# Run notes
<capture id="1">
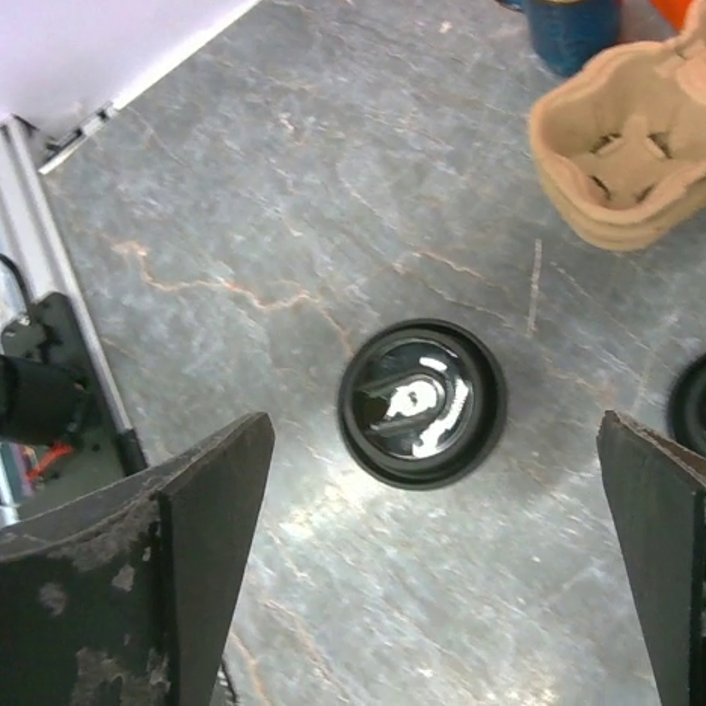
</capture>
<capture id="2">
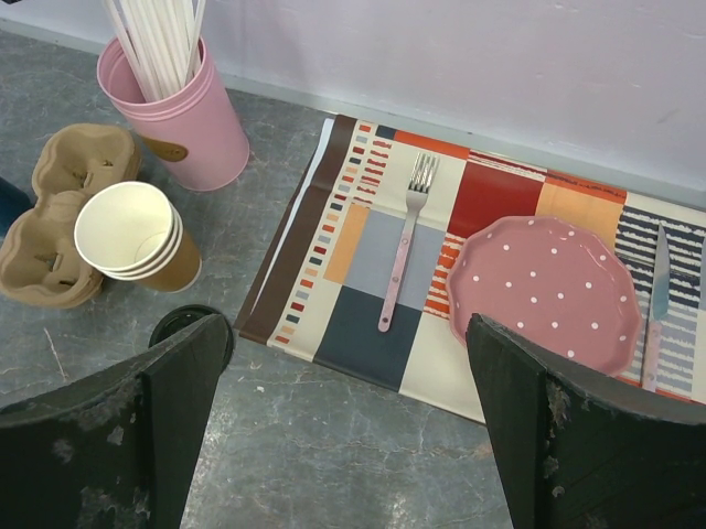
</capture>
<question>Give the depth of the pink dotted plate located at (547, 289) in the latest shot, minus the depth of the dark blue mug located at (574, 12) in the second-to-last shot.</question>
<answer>10.1 centimeters</answer>
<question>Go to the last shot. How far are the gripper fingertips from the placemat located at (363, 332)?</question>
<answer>~31.4 centimeters</answer>
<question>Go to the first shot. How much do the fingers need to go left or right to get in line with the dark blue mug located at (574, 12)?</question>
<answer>8.5 centimeters to the right</answer>
